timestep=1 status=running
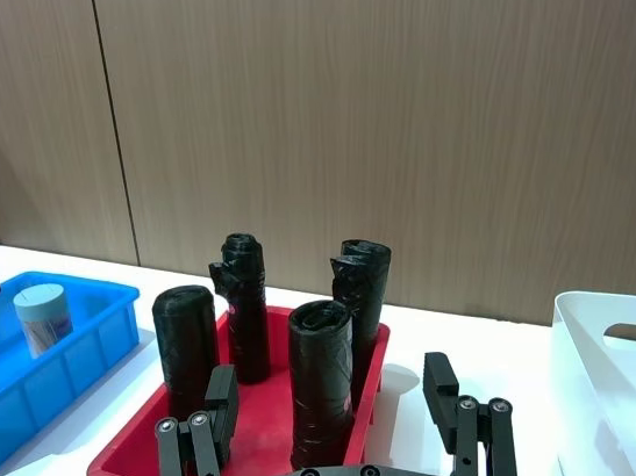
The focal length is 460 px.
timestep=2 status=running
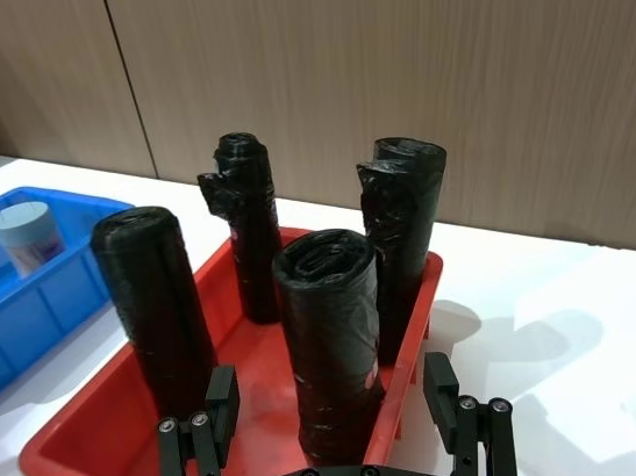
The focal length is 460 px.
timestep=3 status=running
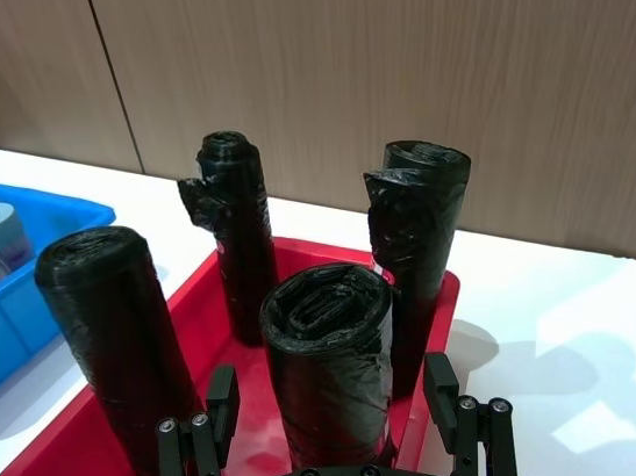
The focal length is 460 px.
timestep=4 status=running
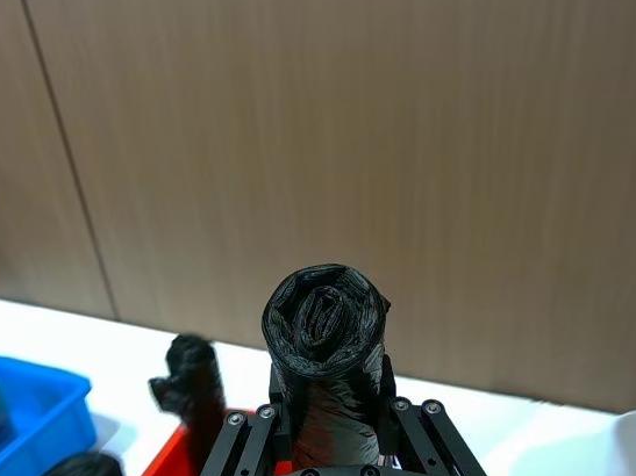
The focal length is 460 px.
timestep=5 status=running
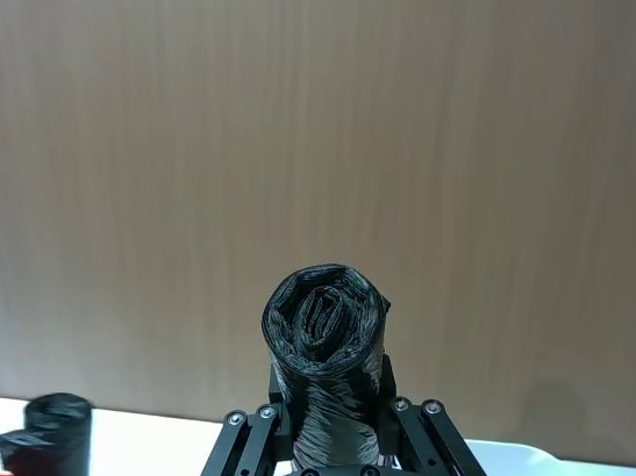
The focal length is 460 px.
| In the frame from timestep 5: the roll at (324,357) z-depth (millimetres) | 125 |
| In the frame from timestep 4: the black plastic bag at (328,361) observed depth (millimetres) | 123 |
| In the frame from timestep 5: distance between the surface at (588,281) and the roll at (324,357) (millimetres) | 392 |
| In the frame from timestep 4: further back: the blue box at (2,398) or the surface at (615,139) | blue box at (2,398) |
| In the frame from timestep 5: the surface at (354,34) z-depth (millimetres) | 373 |
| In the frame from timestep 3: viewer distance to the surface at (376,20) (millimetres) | 390 |
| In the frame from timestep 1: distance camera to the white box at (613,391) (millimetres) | 456 |
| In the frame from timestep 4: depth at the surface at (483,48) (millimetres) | 366 |
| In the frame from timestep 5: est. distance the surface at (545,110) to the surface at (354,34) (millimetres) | 172 |
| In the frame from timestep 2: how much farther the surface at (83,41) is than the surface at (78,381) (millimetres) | 225 |
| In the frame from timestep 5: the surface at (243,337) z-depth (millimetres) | 488 |
